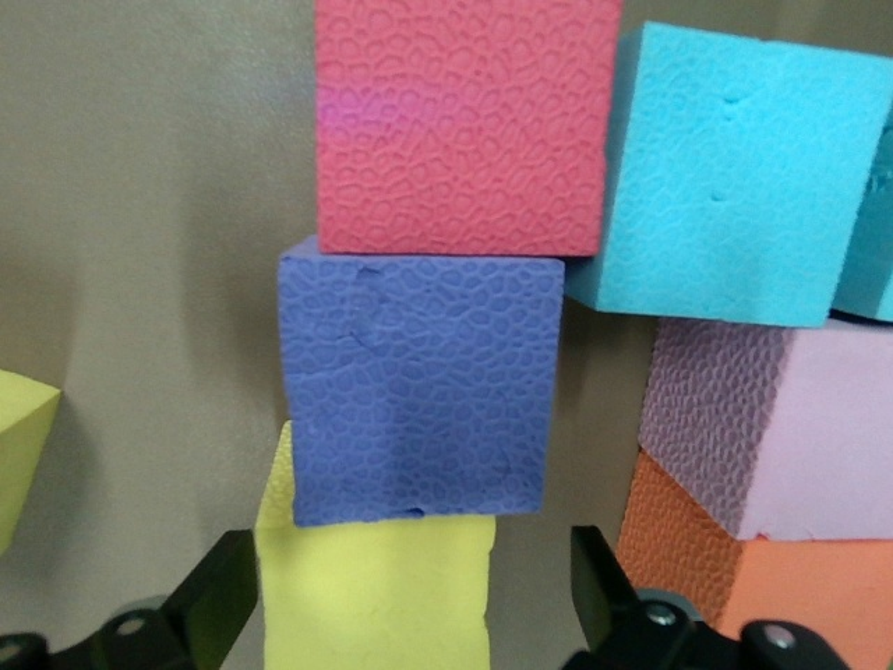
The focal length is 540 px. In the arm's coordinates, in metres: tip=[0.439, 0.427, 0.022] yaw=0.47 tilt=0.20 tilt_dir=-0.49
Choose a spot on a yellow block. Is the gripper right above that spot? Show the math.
Yellow block: at (388, 593)
Where the gripper would land: (414, 534)
Error right in the picture ~ -0.008 m
Error up in the picture ~ 0.009 m, after correcting for the viewing angle (in raw pixels, the point is below the landing spot)
Picture right, in the arm's axes = (cos(yaw), sin(yaw)) = (cos(0.47), sin(0.47)) = (0.892, 0.453)
Picture up, in the arm's axes = (-sin(yaw), cos(yaw)) = (-0.453, 0.892)
Move = error right * picture right + error up * picture up = -0.008 * (0.892, 0.453) + 0.009 * (-0.453, 0.892) = (-0.011, 0.004) m
Target = tip + move = (0.439, 0.427) + (-0.011, 0.004) = (0.428, 0.431) m
Distance to move = sqrt((-0.011)**2 + 0.004**2) = 0.012 m
Lined up (within 0.02 m)? 0.012 < 0.02, so yes
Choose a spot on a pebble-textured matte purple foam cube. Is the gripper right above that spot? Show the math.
Pebble-textured matte purple foam cube: at (420, 356)
Where the gripper would land: (414, 534)
Error right in the picture ~ 0.001 m
Error up in the picture ~ 0.068 m
Picture right, in the arm's axes = (cos(yaw), sin(yaw)) = (cos(0.47), sin(0.47)) = (0.892, 0.453)
Picture up, in the arm's axes = (-sin(yaw), cos(yaw)) = (-0.453, 0.892)
Move = error right * picture right + error up * picture up = 0.001 * (0.892, 0.453) + 0.068 * (-0.453, 0.892) = (-0.030, 0.061) m
Target = tip + move = (0.439, 0.427) + (-0.030, 0.061) = (0.409, 0.488) m
Distance to move = sqrt((-0.030)**2 + 0.061**2) = 0.068 m
Lined up (within 0.02 m)? 0.068 >= 0.02, so no
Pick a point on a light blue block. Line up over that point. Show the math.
Light blue block: at (743, 143)
Where the gripper would land: (414, 534)
Error right in the picture ~ 0.069 m
Error up in the picture ~ 0.110 m
Picture right, in the arm's axes = (cos(yaw), sin(yaw)) = (cos(0.47), sin(0.47)) = (0.892, 0.453)
Picture up, in the arm's axes = (-sin(yaw), cos(yaw)) = (-0.453, 0.892)
Move = error right * picture right + error up * picture up = 0.069 * (0.892, 0.453) + 0.110 * (-0.453, 0.892) = (0.012, 0.129) m
Target = tip + move = (0.439, 0.427) + (0.012, 0.129) = (0.451, 0.556) m
Distance to move = sqrt(0.012**2 + 0.129**2) = 0.130 m
Lined up to begin with (within 0.02 m)? 0.130 >= 0.02, so no
